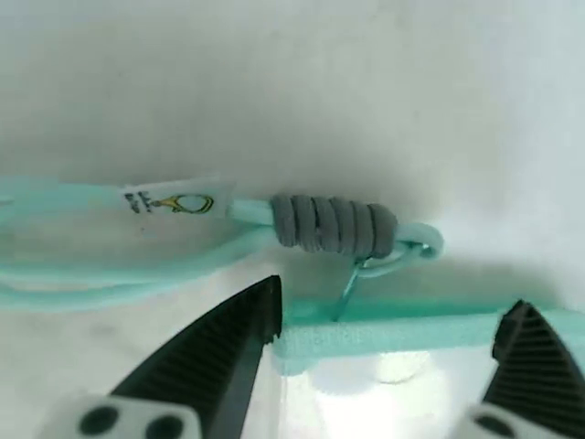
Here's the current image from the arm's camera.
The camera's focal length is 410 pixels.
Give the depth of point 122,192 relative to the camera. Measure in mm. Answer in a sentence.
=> That's 130mm.
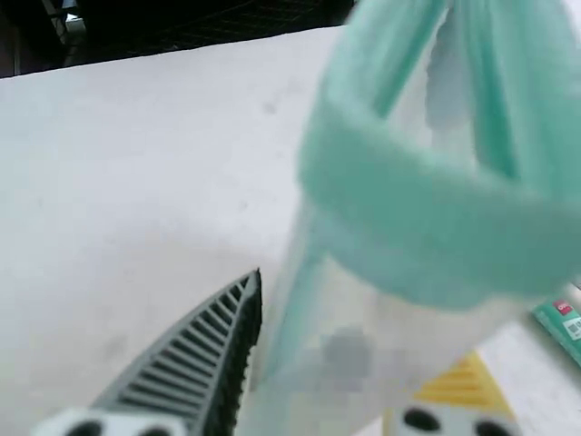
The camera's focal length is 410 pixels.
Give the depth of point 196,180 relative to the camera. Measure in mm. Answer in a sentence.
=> That's 318mm.
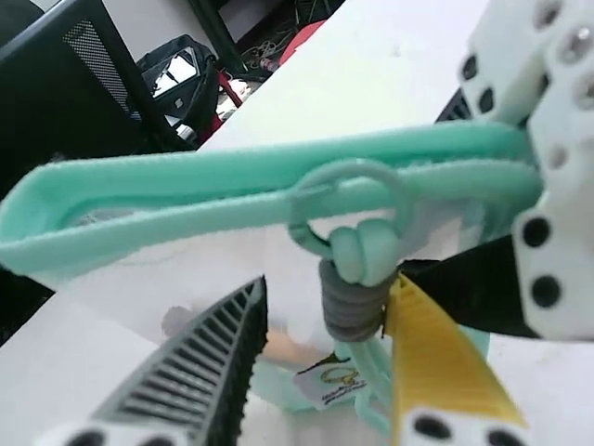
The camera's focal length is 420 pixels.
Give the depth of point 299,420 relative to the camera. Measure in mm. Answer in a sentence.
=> That's 245mm.
